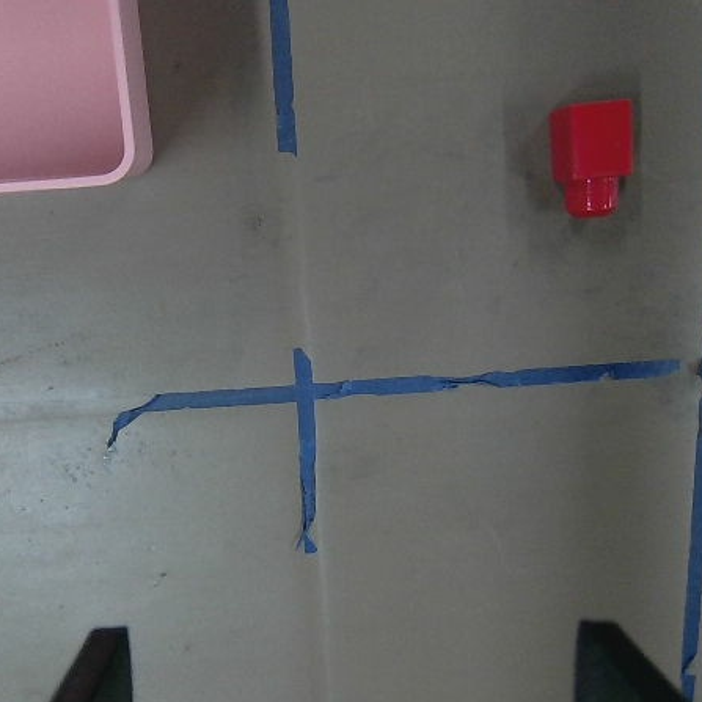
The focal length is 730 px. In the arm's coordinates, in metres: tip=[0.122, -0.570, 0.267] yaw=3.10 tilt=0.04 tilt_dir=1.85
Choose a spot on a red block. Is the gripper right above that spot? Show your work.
Red block: pixel (591, 132)
Going straight down, the gripper lands at: (310, 405)
Offset right in the image ≈ 0.143 m
Offset up in the image ≈ 0.144 m
Image right, in the arm's axes = (cos(yaw), sin(yaw)) = (cos(3.10), sin(3.10)) = (-0.999, 0.042)
Image up, in the arm's axes = (-sin(yaw), cos(yaw)) = (-0.042, -0.999)
Move = offset right · image right + offset up · image up = 0.143 · (-0.999, 0.042) + 0.144 · (-0.042, -0.999) = (-0.149, -0.138) m
Goal = tip + move = (0.122, -0.570) + (-0.149, -0.138) = (-0.027, -0.708) m
Distance to move = √((-0.149)² + (-0.138)²) = 0.203 m
Lined up (within 0.02 m)? 0.203 ≥ 0.02, so no
